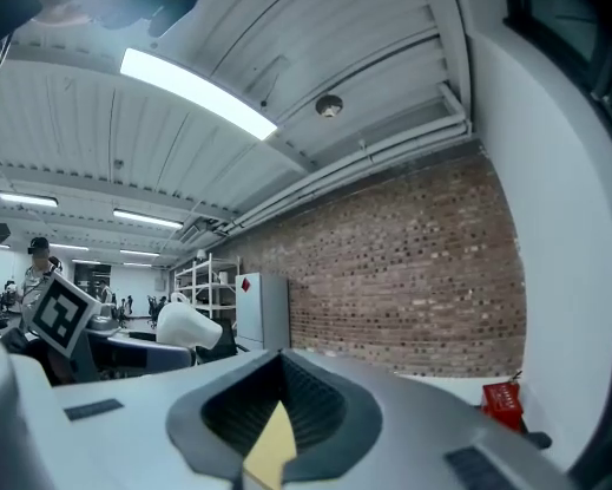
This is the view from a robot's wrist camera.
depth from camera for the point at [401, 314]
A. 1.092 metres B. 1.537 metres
B. 1.537 metres
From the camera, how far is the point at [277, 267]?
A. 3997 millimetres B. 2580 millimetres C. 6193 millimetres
B. 2580 millimetres
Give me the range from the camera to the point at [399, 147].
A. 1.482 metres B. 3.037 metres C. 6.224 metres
A. 1.482 metres
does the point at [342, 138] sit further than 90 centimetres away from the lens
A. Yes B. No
A. Yes
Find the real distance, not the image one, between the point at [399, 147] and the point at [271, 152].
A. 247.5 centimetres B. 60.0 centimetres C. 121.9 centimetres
C. 121.9 centimetres
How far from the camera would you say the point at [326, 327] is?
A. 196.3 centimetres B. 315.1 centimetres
A. 196.3 centimetres
